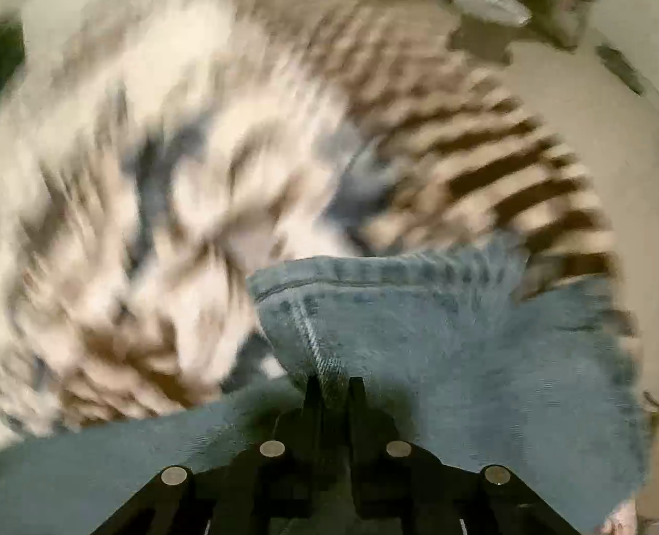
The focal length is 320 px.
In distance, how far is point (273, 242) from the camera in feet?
0.587

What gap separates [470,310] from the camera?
0.148 m

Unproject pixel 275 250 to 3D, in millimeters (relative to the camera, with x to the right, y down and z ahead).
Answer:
(-30, -10, 177)

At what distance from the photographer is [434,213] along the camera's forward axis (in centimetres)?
18.2

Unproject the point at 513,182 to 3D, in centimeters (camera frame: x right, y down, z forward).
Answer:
(12.6, -6.2, 19.0)

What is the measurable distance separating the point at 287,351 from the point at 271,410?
0.039m

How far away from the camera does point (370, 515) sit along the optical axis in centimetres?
5.6

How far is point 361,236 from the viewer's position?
17.9cm

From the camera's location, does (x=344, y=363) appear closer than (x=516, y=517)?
No

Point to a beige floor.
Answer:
(648, 186)

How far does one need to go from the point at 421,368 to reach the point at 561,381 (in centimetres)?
8.6

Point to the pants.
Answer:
(389, 315)

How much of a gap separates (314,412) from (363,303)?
0.052 meters

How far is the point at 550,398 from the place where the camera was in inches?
5.08

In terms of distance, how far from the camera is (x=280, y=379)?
0.500ft

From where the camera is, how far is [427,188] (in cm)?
18.9

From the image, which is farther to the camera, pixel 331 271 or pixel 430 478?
pixel 331 271

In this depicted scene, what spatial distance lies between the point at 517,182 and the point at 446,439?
6.83 inches
